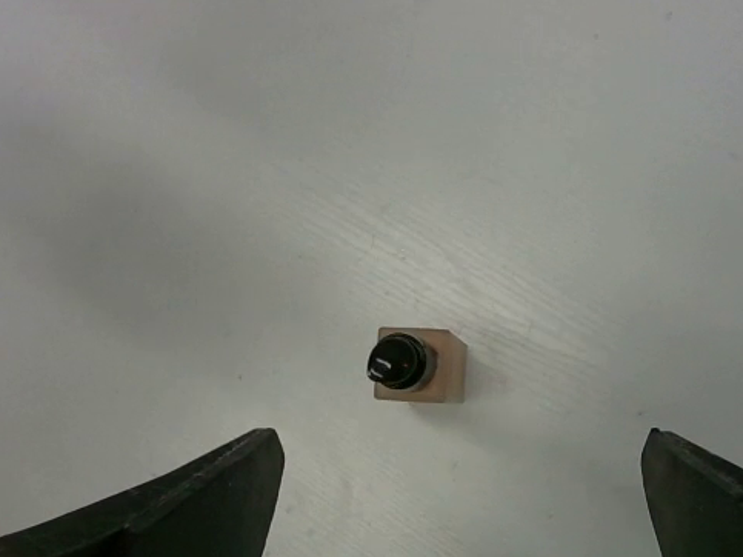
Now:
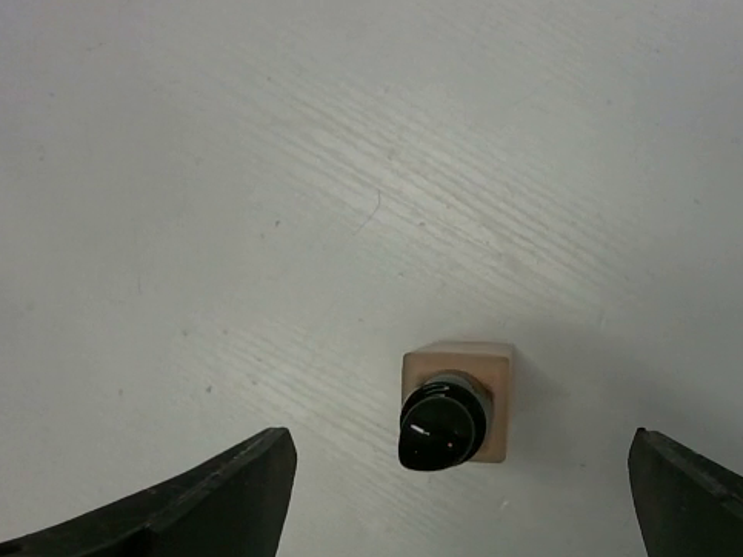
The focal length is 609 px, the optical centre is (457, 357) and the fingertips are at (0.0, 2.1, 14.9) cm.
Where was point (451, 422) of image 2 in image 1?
[402, 357]
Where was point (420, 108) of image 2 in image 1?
[405, 178]
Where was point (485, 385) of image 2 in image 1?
[432, 347]
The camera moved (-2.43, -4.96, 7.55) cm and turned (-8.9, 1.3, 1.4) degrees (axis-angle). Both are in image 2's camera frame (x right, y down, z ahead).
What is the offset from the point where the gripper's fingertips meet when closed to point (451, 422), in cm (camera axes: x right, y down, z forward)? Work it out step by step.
Match in image 1: (402, 357)
Lens distortion: small
Corrected for the turn = (402, 357) rotated by (8.9, -1.3, -1.4) degrees = (386, 263)
Shift in y = 263 − 422 = -159 px
Pixels from centre = 263 − 357 = -94 px
Depth = (focal length × move down − pixels from centre × move ahead) / shift = (609 × (-4.96) − (-94) × 7.55) / (-159) = (-3020.64 − (-709.7)) / (-159) = -2310.94 / (-159) = 14.5 cm
Right of the camera = (x − centre x) × depth / focal length = (451 − 457) × 14.5 / 609 = -0.1 cm
Down from the camera = (y − centre y) × depth / focal length = (422 − 357) × 14.5 / 609 = 1.5 cm
From the fingertips = (right, down, depth) − fingertips = (-0.1, 1.5, 14.5) − (0.0, 2.1, 14.9) = (-0.1, -0.6, -0.4) cm
Would closing now pinch that exact spot? yes
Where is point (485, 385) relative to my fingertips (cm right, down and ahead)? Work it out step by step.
Match in image 1: (432, 347)
Lens distortion: small
Corrected for the turn = (432, 347) rotated by (8.9, -1.3, -1.4) degrees = (416, 252)
Shift in y = 252 − 385 = -133 px
Pixels from centre = 252 − 357 = -105 px
Depth = (focal length × move down − pixels from centre × move ahead) / shift = (609 × (-4.96) − (-105) × 7.55) / (-133) = (-3020.64 − (-792.75)) / (-133) = -2227.89 / (-133) = 16.8 cm
Right of the camera = (x − centre x) × depth / focal length = (485 − 457) × 16.8 / 609 = 0.8 cm
Down from the camera = (y − centre y) × depth / focal length = (385 − 357) × 16.8 / 609 = 0.8 cm
From the fingertips = (right, down, depth) − fingertips = (0.8, 0.8, 16.8) − (0.0, 2.1, 14.9) = (0.8, -1.3, 1.9) cm
Would closing now pinch that exact spot? no
